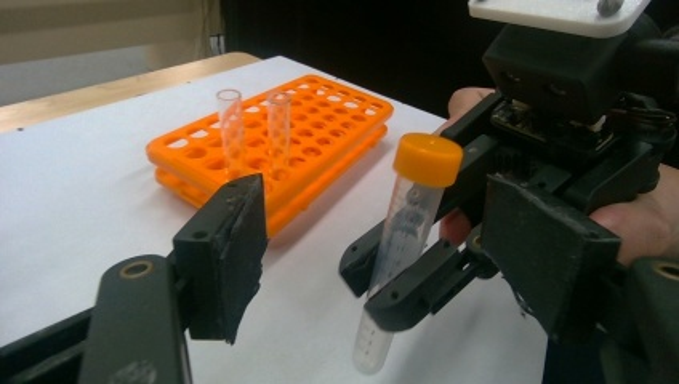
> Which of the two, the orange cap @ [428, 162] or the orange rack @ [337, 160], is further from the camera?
the orange rack
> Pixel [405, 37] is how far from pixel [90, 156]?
100.3 cm
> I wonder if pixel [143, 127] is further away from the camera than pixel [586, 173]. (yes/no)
yes
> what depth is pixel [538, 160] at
14.4 cm
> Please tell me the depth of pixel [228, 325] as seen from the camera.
7.4 cm
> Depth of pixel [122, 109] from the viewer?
40.4 cm
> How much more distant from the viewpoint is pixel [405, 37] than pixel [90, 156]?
77.1 cm
